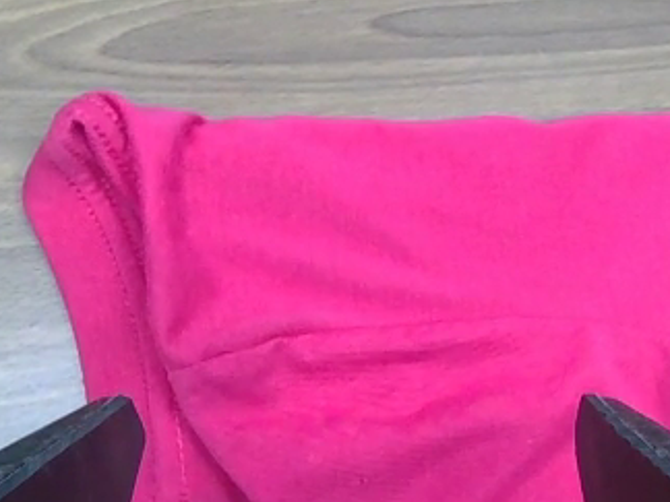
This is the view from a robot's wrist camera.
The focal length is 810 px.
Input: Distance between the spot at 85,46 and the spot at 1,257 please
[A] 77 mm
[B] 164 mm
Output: A
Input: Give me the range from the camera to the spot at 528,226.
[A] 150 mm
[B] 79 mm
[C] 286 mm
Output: C
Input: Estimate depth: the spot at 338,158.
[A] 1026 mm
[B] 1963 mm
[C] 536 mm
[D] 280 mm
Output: D
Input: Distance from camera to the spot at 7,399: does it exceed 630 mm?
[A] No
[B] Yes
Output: A
